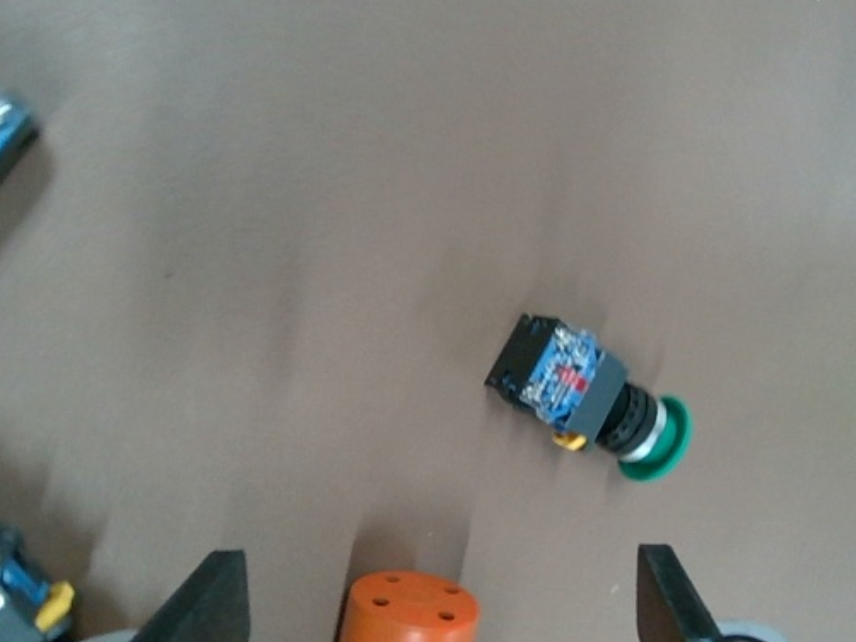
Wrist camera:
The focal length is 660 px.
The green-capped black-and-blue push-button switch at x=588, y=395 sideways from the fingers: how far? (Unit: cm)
4.8cm right, approximately.
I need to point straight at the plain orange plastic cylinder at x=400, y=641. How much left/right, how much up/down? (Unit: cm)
It needs 1.7cm left and 4.5cm down.
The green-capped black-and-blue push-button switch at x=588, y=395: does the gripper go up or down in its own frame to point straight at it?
Shift up.
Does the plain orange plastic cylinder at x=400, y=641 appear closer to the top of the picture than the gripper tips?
No.
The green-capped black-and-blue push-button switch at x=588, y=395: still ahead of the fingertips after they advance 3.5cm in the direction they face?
Yes.
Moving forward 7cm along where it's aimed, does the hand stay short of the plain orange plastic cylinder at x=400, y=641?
No.
